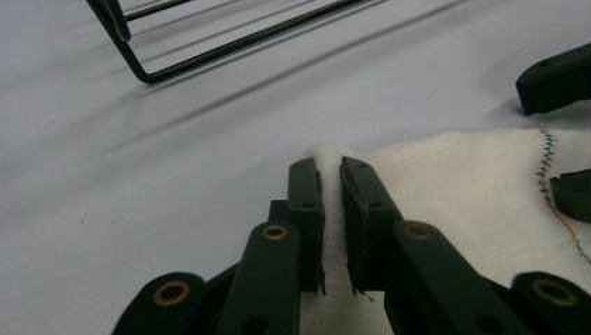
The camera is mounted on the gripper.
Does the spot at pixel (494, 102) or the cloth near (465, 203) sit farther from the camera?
spot at pixel (494, 102)
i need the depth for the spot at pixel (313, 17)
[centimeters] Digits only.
15.9
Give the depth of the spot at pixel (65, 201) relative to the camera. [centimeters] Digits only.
10.9
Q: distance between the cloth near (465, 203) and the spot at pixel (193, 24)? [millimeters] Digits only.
144
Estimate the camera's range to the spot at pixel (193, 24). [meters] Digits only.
0.151
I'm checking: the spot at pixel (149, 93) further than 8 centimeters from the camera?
yes
